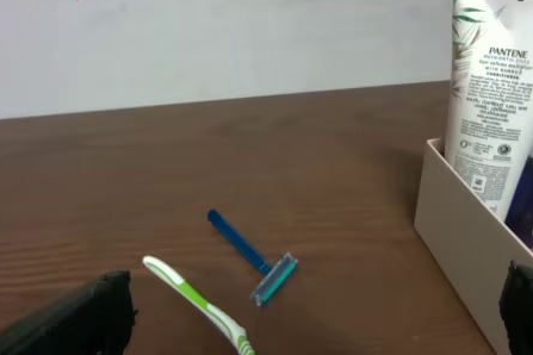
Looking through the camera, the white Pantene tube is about 225 millimeters away.
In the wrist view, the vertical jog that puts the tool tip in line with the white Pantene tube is 43 millimeters up.
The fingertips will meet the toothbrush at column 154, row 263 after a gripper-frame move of 125 millimeters left, 146 millimeters down and 167 millimeters forward.
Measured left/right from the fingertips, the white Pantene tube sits 123 millimeters right.
